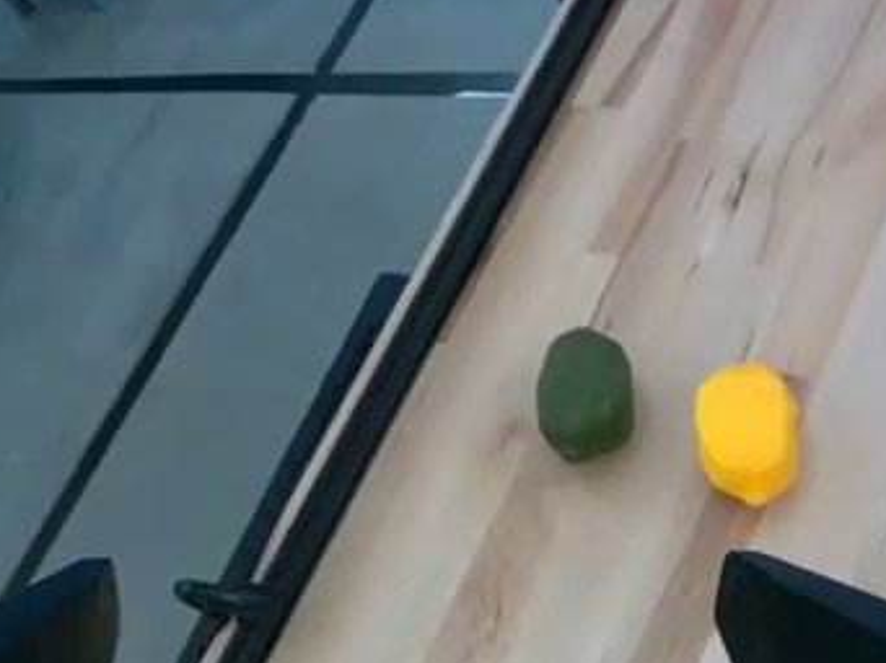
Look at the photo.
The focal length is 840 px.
lateral gap to the yellow toy lemon seen at (742, 400) (inches) ... right by 7
tool tip to the yellow toy lemon seen at (742, 400) along axis (inches) ... 11
